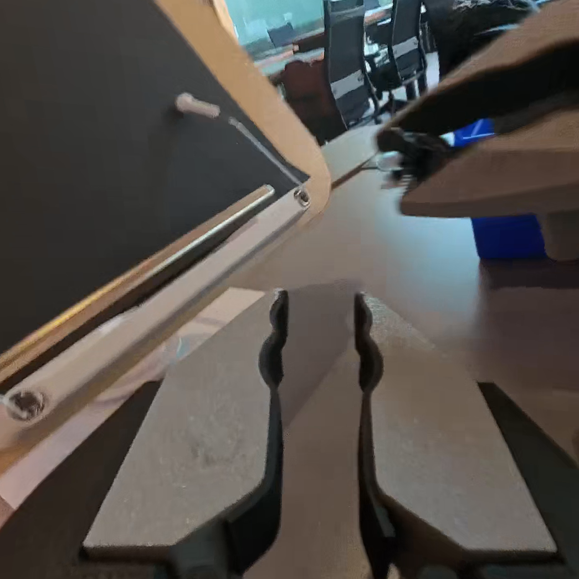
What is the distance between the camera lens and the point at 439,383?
0.090m

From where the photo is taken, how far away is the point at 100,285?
0.716ft

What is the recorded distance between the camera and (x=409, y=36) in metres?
3.604

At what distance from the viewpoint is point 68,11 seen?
0.278m

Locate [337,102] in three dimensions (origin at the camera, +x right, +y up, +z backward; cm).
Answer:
(29.0, 104.3, -268.4)

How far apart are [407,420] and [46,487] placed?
0.205ft

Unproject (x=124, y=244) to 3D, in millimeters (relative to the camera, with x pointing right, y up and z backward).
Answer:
(-81, 20, -233)

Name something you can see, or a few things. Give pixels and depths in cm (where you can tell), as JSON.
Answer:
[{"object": "grey-brown table", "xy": [511, 380]}, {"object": "knob", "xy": [416, 149], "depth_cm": 12.8}]

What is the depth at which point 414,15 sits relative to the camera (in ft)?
11.639

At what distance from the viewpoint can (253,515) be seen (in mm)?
67

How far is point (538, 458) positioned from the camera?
0.071 metres

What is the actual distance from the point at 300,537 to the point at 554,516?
5.87 inches

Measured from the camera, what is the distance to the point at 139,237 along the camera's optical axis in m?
0.239
